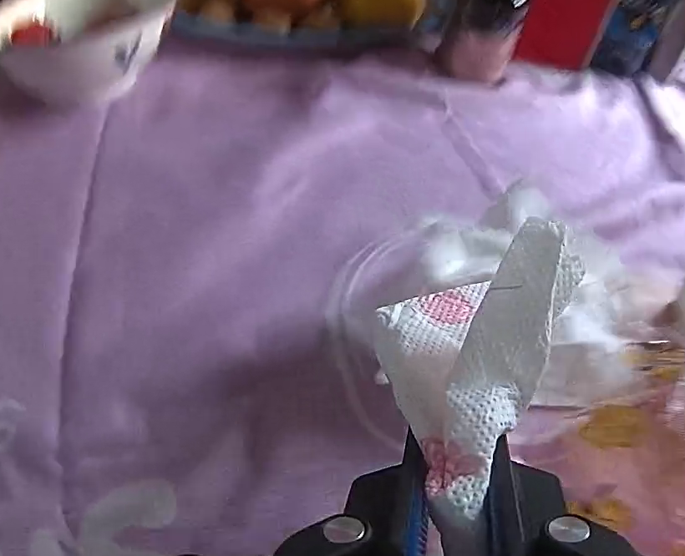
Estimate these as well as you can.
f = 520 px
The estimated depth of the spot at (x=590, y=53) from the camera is 44.6 cm.
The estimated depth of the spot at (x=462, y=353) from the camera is 10.5 cm.
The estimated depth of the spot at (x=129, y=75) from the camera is 31.7 cm.
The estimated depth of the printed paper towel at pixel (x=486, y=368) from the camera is 10.3 cm.
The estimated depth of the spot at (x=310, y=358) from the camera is 20.5 cm.
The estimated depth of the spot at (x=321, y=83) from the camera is 34.6 cm.
